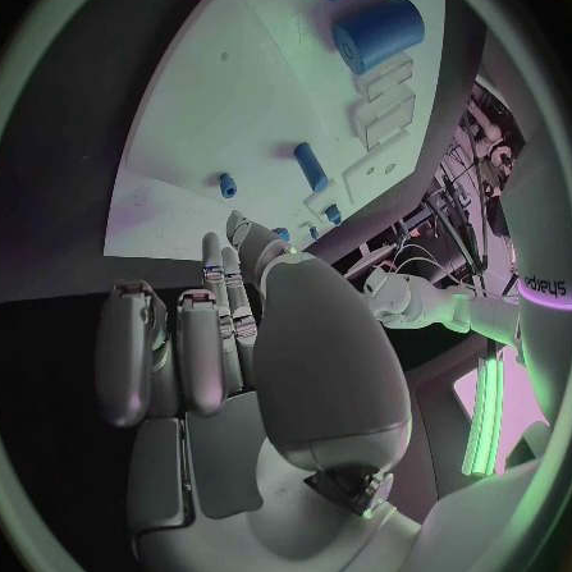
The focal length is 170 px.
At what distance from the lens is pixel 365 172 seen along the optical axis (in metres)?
0.226

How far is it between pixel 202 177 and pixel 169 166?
32 millimetres

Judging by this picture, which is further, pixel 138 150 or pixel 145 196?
pixel 145 196

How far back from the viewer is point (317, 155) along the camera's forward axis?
174 mm

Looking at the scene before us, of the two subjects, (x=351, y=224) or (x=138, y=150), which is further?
(x=351, y=224)

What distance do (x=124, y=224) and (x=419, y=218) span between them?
1.625 meters

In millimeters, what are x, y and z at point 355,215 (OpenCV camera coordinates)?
(168, -136, 388)

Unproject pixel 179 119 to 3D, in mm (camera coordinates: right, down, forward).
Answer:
(-70, -91, 82)

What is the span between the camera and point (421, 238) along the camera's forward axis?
4.167 ft

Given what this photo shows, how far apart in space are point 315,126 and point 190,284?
0.298 m

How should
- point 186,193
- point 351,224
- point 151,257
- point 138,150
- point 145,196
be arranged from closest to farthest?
point 138,150, point 145,196, point 186,193, point 151,257, point 351,224

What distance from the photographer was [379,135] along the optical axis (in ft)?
0.488

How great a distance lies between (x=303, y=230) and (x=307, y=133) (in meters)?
0.198

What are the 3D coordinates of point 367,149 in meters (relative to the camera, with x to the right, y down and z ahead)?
(0.095, -0.124, 0.162)

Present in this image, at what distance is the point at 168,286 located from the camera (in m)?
0.268

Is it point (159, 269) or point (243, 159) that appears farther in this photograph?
point (159, 269)

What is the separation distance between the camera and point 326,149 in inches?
6.70

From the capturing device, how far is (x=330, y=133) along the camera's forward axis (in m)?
0.152

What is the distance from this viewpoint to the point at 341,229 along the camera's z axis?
42.9 centimetres

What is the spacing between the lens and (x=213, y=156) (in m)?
0.121

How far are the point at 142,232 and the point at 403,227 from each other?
1.505 meters

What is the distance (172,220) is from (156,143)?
81 mm

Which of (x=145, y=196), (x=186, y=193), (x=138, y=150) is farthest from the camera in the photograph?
(x=186, y=193)
